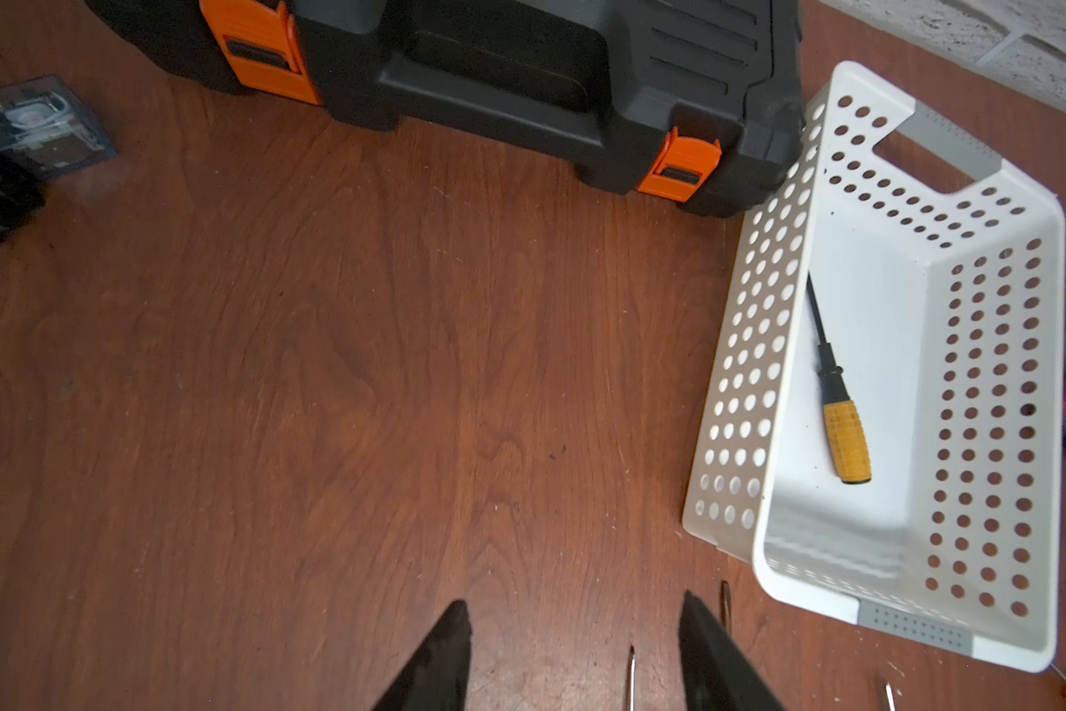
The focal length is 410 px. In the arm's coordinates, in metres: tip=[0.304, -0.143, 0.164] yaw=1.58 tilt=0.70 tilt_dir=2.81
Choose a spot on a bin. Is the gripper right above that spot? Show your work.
Bin: at (750, 356)
Spot straight below the gripper: (503, 521)
Error right in the image ≈ 0.138 m
Error up in the image ≈ 0.090 m
Image right, in the arm's axes = (cos(yaw), sin(yaw)) = (cos(1.58), sin(1.58)) = (-0.009, 1.000)
Image up, in the arm's axes = (-sin(yaw), cos(yaw)) = (-1.000, -0.009)
Move = error right × image right + error up × image up = 0.138 × (-0.009, 1.000) + 0.090 × (-1.000, -0.009) = (-0.091, 0.137) m
Goal = tip + move = (0.304, -0.143) + (-0.091, 0.137) = (0.213, -0.006) m
Distance to move = √((-0.091)² + 0.137²) = 0.164 m
Lined up (within 0.02 m)? 0.164 ≥ 0.02, so no
